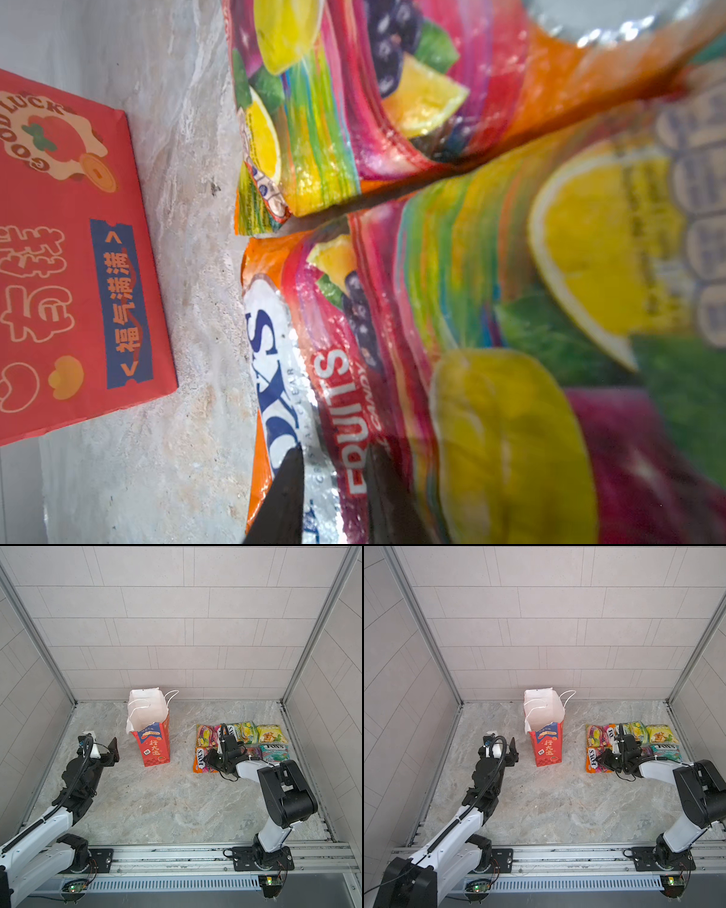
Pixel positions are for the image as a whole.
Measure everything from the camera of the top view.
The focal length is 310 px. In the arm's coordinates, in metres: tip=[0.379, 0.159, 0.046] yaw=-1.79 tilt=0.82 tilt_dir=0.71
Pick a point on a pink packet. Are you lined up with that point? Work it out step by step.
Pink packet: at (363, 82)
Where the gripper would land, going straight down: (330, 465)
Error right in the image ≈ 0.016 m
Error up in the image ≈ 0.099 m
Image right, in the arm's axes = (cos(yaw), sin(yaw)) = (cos(-1.79), sin(-1.79)) = (-0.217, -0.976)
Image up, in the arm's axes = (-sin(yaw), cos(yaw)) = (0.976, -0.217)
Move = error right * image right + error up * image up = 0.016 * (-0.217, -0.976) + 0.099 * (0.976, -0.217) = (0.093, -0.037) m
New position = tip + move = (0.379, 0.159) + (0.093, -0.037) = (0.472, 0.122) m
Distance to move = sqrt(0.093^2 + (-0.037)^2) = 0.100 m
Lined up (within 0.02 m)? 0.100 >= 0.02, so no
